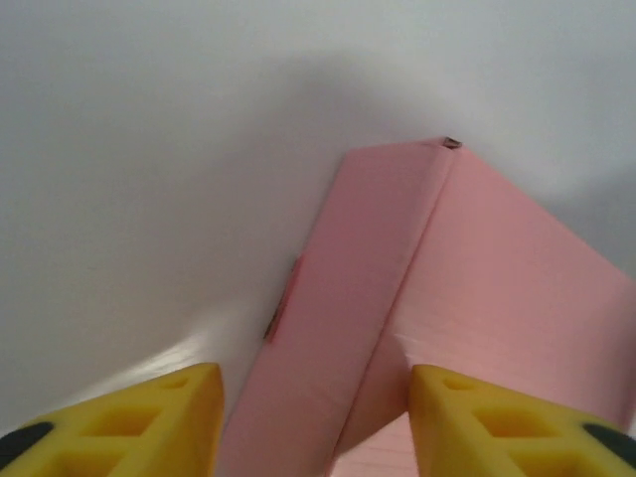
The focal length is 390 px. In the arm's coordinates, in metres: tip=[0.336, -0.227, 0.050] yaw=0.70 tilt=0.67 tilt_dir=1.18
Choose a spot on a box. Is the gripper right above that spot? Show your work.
Box: pixel (358, 299)
Going straight down, the gripper lands at: (322, 383)
Gap right in the image ≈ 0.011 m
Gap up in the image ≈ 0.019 m
Image right, in the arm's axes = (cos(yaw), sin(yaw)) = (cos(0.70), sin(0.70)) = (0.765, 0.644)
Image up, in the arm's axes = (-sin(yaw), cos(yaw)) = (-0.644, 0.765)
Move = gap right · image right + gap up · image up = 0.011 · (0.765, 0.644) + 0.019 · (-0.644, 0.765) = (-0.004, 0.022) m
Goal = tip + move = (0.336, -0.227) + (-0.004, 0.022) = (0.332, -0.205) m
Length of the move = √((-0.004)² + 0.022²) = 0.022 m
Lined up (within 0.02 m)? 0.022 ≥ 0.02, so no
